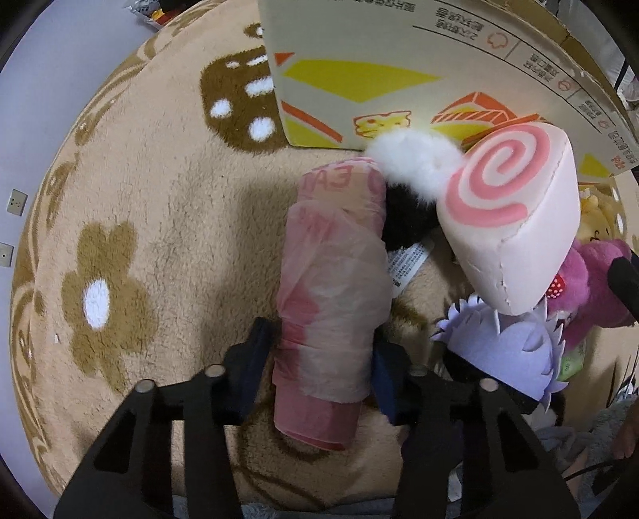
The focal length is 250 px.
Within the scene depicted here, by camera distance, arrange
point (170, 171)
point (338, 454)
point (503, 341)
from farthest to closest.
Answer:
point (170, 171), point (338, 454), point (503, 341)

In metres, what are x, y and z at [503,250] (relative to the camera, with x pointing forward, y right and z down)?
(0.061, 0.059, -0.003)

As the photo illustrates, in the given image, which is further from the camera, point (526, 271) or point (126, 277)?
point (126, 277)

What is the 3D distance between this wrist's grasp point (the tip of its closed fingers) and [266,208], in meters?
0.069

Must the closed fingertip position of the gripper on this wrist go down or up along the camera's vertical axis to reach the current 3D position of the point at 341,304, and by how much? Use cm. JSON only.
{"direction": "up", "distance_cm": 1.8}

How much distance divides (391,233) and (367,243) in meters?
0.022

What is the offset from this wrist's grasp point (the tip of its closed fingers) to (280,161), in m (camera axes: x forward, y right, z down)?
(0.005, -0.021, -0.093)

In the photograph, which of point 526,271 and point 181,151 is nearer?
point 526,271

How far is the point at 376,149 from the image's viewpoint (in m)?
0.100

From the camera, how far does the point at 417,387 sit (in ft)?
0.223

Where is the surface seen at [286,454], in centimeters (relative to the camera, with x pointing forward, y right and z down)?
(11.1, -1.8, 11.4)

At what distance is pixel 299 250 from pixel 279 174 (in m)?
0.058

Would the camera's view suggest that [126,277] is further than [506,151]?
Yes

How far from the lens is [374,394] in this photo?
0.381ft

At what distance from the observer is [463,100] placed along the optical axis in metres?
0.072

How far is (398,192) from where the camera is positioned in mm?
98

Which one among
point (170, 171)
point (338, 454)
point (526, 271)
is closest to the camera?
point (526, 271)

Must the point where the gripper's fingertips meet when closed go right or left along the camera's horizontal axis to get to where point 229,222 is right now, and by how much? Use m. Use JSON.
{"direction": "left", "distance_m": 0.048}

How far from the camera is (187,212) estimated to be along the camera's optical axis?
13.0 centimetres

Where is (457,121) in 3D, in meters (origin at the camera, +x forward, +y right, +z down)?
(0.088, 0.066, -0.065)

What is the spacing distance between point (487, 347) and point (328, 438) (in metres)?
0.083

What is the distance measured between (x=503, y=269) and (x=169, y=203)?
0.561 ft

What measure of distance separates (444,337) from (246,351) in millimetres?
104

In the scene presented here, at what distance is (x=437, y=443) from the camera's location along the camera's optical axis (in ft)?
0.146

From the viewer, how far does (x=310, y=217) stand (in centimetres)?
10.0

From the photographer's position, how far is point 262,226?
0.130m

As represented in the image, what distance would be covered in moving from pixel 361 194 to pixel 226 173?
0.085 metres
